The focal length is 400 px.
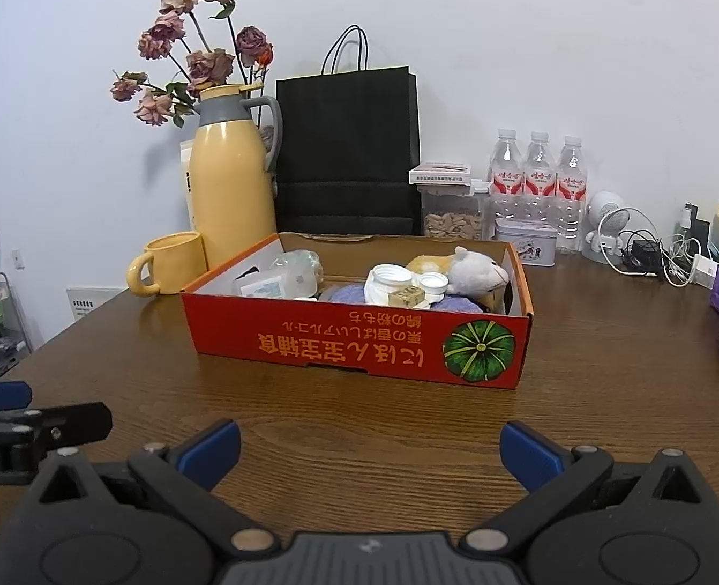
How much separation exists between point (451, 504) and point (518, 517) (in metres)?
0.179

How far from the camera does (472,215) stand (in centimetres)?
63.1

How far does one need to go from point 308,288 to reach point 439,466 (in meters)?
0.269

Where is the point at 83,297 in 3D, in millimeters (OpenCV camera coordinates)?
(-962, -6, 1151)

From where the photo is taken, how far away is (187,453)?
3.71 inches

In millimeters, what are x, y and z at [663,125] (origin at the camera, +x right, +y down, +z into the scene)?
(587, -347, 563)

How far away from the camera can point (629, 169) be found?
623 millimetres

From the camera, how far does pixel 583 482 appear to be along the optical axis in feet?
0.218

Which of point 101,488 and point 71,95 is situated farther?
point 71,95

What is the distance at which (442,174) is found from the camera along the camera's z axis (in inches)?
23.32

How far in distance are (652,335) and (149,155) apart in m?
1.108

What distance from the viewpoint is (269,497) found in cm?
22.4

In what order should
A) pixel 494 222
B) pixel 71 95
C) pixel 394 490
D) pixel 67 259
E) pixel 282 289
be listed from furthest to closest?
pixel 67 259, pixel 71 95, pixel 494 222, pixel 282 289, pixel 394 490

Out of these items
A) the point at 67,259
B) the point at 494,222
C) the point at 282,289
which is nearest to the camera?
the point at 282,289

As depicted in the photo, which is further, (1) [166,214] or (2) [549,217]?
(1) [166,214]

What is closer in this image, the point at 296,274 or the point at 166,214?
the point at 296,274

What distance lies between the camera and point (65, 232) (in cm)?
107.9

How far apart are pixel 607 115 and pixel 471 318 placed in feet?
2.001

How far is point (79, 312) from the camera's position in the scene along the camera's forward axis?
1.189 m

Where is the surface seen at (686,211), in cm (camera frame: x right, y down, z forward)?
(64.6, -18.1, 58.6)

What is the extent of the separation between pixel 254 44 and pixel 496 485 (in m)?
0.681

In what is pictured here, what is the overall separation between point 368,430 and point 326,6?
2.588ft

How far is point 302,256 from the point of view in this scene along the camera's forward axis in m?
0.508
